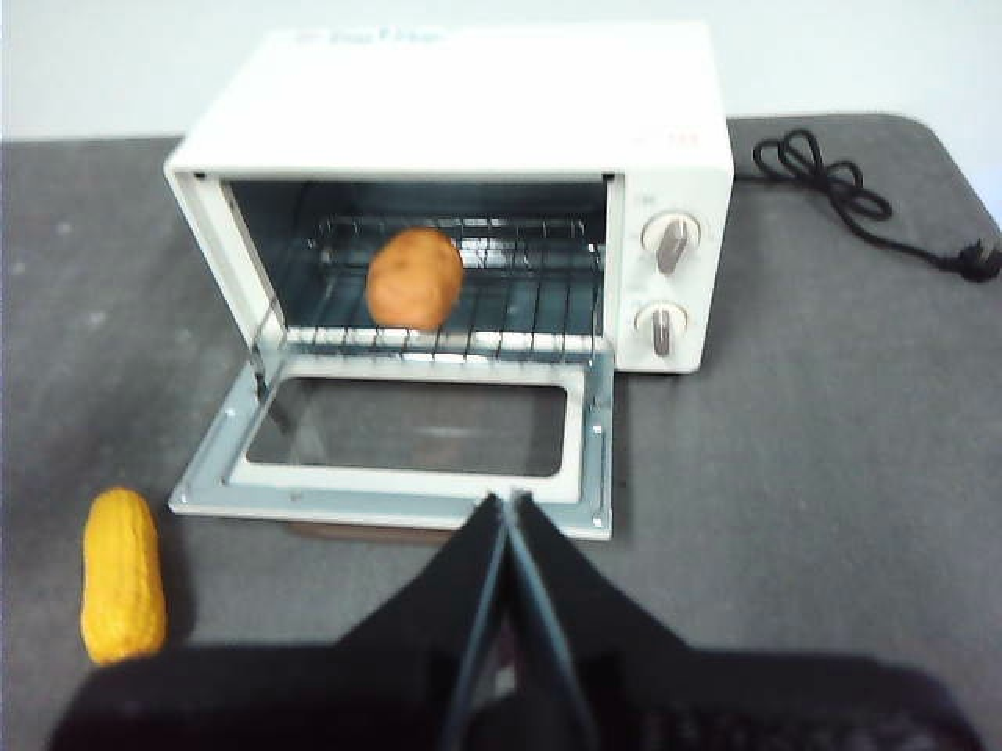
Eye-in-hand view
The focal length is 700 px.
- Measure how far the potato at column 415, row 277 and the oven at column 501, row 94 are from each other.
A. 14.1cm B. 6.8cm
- A.
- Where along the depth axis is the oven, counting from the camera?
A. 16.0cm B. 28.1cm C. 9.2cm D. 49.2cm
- D.
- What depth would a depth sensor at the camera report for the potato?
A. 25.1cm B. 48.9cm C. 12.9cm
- B.
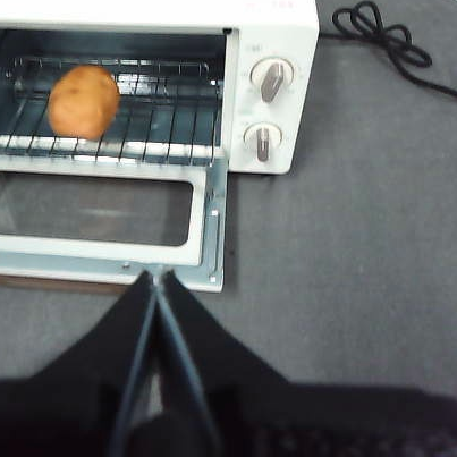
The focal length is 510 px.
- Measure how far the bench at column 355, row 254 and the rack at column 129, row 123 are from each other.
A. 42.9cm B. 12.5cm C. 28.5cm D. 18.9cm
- C.
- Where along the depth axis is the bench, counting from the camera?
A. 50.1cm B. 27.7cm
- A.
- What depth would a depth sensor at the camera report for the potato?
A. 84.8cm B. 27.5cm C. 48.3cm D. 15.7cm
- C.
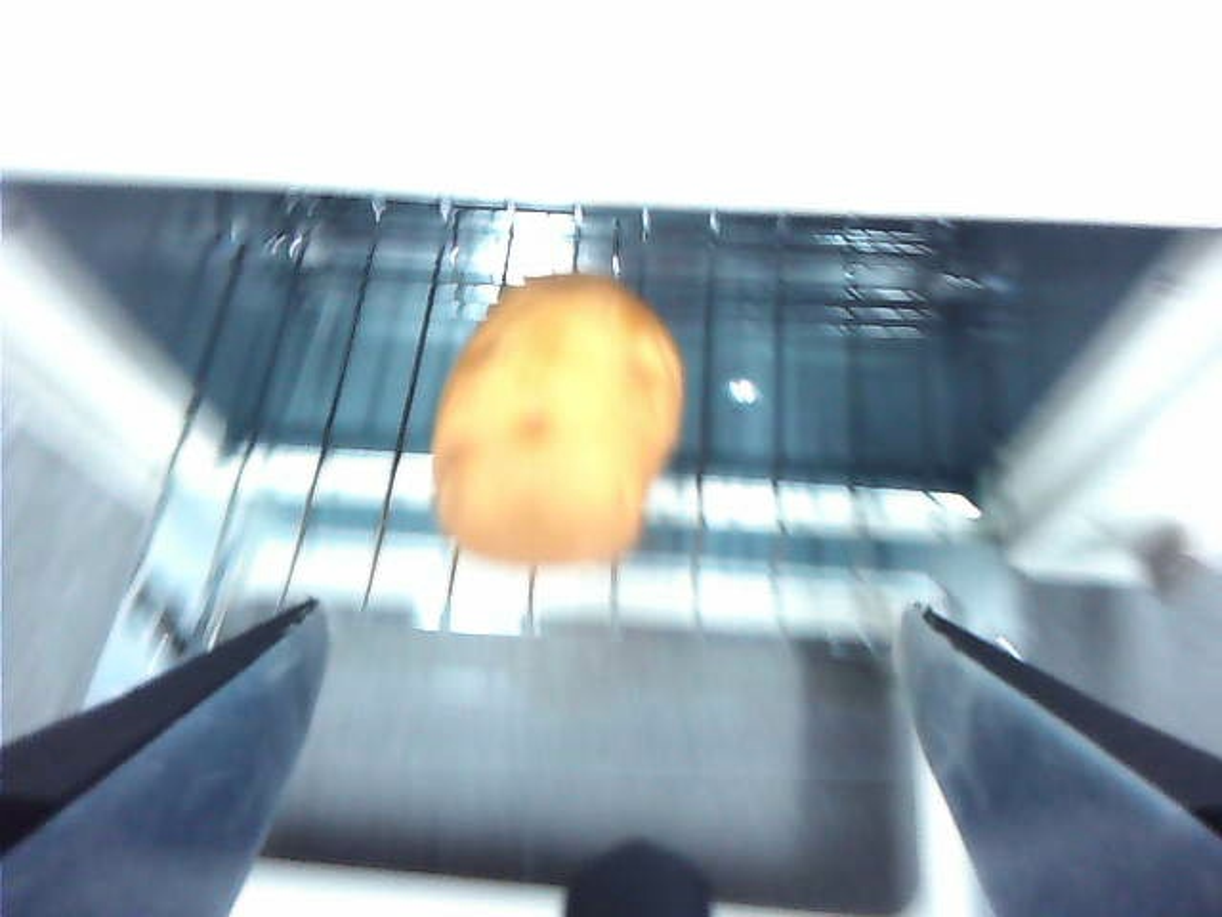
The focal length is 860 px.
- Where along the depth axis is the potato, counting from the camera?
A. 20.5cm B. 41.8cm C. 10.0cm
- A.
